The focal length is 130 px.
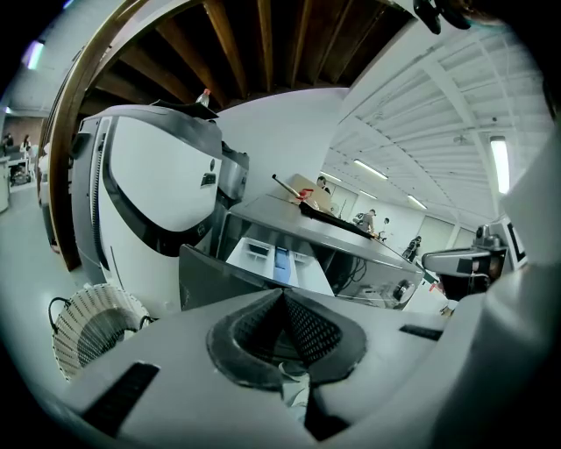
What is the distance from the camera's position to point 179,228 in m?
0.39

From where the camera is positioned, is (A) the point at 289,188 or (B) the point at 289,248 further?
(A) the point at 289,188

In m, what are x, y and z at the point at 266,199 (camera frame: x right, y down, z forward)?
(-0.061, -0.096, 0.508)

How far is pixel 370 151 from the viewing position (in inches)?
100.22

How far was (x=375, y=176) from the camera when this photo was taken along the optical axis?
3.67 m

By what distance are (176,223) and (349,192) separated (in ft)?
18.51

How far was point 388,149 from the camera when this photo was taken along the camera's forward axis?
2.12 meters

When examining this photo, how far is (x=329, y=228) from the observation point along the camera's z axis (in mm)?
383

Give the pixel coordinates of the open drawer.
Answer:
[279,262]

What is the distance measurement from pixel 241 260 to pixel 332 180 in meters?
5.28

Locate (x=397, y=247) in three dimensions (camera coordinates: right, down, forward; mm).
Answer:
(4283, 878, 3935)

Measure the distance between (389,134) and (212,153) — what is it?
2.88 meters

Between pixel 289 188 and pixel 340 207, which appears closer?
pixel 289 188

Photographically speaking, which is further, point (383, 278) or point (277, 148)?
point (277, 148)

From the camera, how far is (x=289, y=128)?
52.43 inches

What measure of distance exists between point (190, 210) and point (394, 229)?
5.96m

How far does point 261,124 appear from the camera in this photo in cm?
128.5

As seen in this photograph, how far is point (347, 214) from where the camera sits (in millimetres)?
5213
